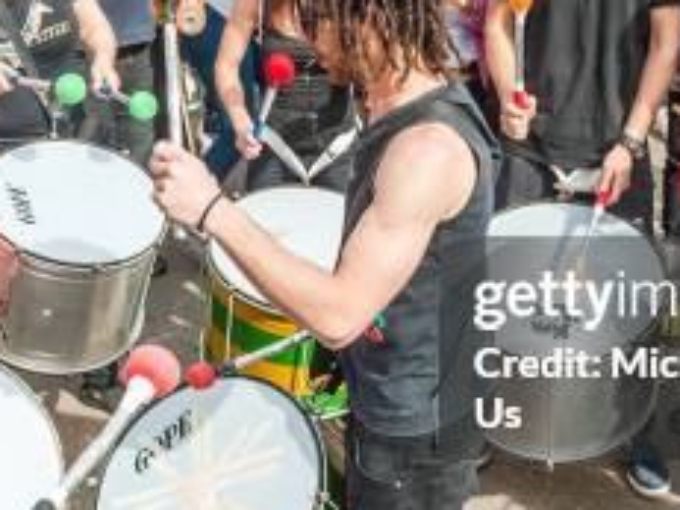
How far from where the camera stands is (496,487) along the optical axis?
389 cm

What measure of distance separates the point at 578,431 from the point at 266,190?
44.2 inches

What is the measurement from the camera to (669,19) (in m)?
3.66

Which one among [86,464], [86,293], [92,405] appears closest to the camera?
[86,464]

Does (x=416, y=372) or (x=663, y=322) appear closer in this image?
(x=416, y=372)

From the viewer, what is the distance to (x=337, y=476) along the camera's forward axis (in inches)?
105

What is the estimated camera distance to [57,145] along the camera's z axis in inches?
140

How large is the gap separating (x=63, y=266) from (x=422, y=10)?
4.46 feet

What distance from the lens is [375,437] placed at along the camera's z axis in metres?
2.48

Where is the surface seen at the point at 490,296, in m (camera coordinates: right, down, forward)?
(0.32, 0.09, 2.69)

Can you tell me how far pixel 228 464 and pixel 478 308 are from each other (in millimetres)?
624

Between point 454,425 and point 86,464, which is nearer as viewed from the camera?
point 86,464

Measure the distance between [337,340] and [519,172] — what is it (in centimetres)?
182

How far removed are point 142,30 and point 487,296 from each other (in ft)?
8.18

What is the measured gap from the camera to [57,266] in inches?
127

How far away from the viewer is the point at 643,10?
3.64 m

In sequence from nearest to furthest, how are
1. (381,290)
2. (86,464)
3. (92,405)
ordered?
1. (86,464)
2. (381,290)
3. (92,405)

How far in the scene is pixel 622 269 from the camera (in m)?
3.24

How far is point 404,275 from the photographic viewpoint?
222cm

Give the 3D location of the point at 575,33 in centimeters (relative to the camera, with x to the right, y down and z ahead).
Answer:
(70, -66, 368)

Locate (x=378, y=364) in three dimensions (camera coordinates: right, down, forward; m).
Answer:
(0.07, 0.21, 2.45)

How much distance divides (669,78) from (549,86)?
36cm

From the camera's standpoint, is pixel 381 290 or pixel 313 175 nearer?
pixel 381 290
